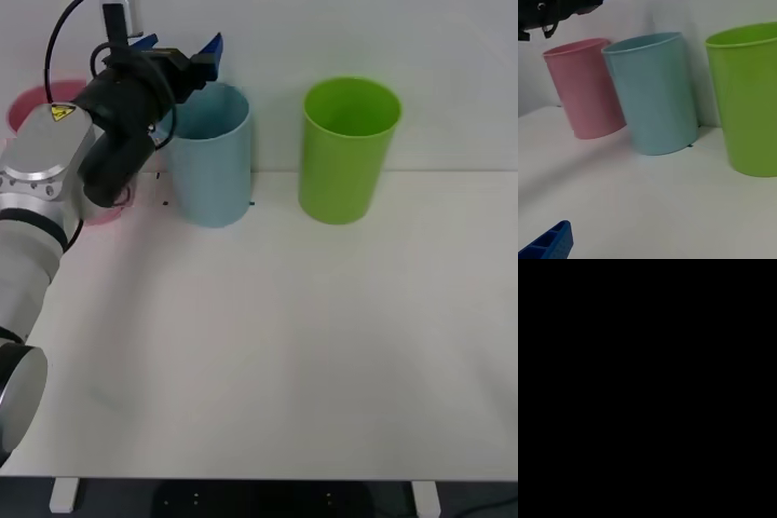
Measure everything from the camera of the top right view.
Q1. Ignore everything else; how wide is the light blue bin @ (653, 93) (centimeters)? Leave out the unit.
A1. 14.5

Q2. how far is it the light blue bin @ (653, 93) to the pink bin @ (581, 88)
(in centimeters) Leave out the unit.
A2. 22.8

Q3. Do you think the pink bin @ (581, 88) or the light blue bin @ (653, 93) is closer to the camera?
A3. light blue bin

Q4. what length is the light blue bin @ (653, 93)
(in centimeters) Leave out the unit.
A4. 24.6

